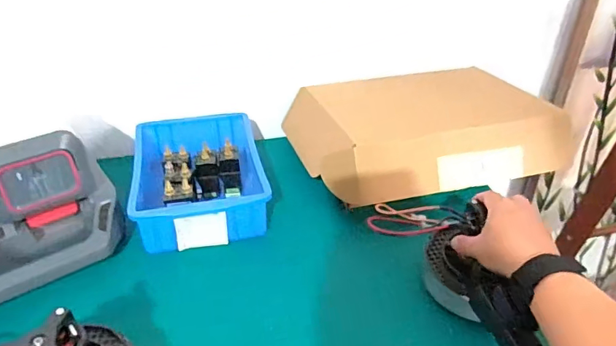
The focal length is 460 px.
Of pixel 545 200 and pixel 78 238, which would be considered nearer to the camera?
pixel 78 238

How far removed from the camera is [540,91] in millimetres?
977

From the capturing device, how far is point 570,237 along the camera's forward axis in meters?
0.923

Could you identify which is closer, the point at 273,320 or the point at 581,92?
the point at 273,320

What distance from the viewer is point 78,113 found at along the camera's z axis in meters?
0.764

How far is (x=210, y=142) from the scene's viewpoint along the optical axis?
0.761 metres

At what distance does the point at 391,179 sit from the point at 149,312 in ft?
1.173

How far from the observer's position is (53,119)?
686 millimetres

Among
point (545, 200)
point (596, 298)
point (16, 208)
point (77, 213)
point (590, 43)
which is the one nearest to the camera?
point (596, 298)

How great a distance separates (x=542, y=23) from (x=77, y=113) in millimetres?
885

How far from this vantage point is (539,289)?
38.0 cm

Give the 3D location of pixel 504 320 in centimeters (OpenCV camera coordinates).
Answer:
(17.7, 13.3, 41.4)

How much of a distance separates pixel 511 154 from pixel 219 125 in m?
0.459

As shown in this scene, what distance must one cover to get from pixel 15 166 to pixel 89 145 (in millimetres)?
190

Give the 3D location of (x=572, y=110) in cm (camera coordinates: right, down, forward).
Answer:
(57.6, -13.6, 100.2)

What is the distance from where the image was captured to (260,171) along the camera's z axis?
626 millimetres

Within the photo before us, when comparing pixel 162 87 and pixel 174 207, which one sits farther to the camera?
pixel 162 87

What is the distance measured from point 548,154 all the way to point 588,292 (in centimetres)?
39.1

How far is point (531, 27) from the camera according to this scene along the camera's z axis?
36.23 inches

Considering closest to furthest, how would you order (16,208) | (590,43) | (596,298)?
1. (596,298)
2. (16,208)
3. (590,43)

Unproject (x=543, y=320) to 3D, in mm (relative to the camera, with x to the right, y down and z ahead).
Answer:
(189, 119, 370)

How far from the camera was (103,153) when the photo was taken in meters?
0.703

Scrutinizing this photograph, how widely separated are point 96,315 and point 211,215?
17.3cm
